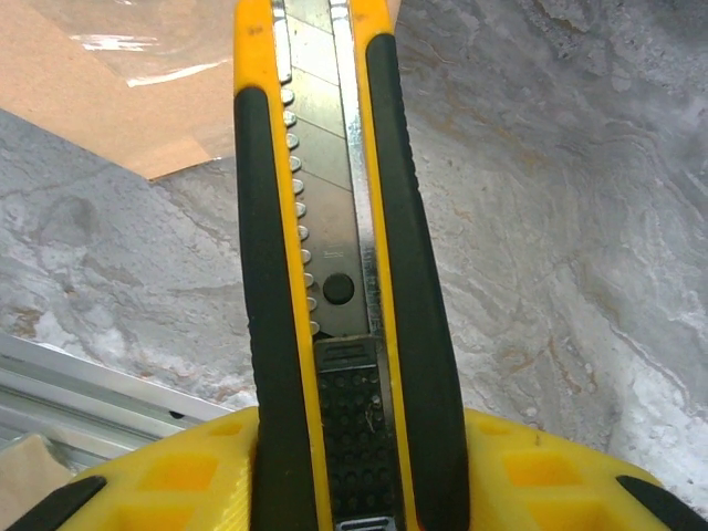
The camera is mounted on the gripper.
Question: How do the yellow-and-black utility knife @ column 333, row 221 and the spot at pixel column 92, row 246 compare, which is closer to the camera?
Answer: The yellow-and-black utility knife @ column 333, row 221

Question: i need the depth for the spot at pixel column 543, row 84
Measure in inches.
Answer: Around 9.7 in

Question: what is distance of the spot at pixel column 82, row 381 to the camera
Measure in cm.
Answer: Around 24.7 cm

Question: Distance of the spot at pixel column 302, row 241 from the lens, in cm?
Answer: Around 8.0 cm

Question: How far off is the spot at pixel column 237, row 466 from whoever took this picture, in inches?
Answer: Around 2.8 in

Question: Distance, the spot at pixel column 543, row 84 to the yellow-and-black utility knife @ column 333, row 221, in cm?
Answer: Around 22.1 cm

